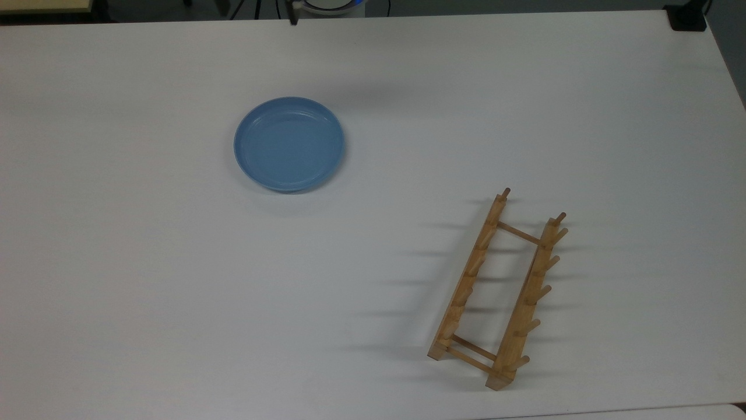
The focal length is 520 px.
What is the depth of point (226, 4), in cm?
65.7
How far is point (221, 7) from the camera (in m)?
0.647
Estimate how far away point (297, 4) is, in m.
0.621
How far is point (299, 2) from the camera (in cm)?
62.9
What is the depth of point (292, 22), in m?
0.643
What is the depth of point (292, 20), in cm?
64.1
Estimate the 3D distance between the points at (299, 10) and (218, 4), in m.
0.104
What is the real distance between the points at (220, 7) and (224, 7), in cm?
0.7
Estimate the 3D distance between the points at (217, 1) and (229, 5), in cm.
2.7
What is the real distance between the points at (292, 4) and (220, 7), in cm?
9.6
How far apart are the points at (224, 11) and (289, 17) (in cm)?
8.8
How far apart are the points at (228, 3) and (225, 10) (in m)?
0.013
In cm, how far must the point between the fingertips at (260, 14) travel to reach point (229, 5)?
4.4
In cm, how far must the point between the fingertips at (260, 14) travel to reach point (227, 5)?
4.4
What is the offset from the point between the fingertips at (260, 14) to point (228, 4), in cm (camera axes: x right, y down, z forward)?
-4.2, -1.3, 0.3
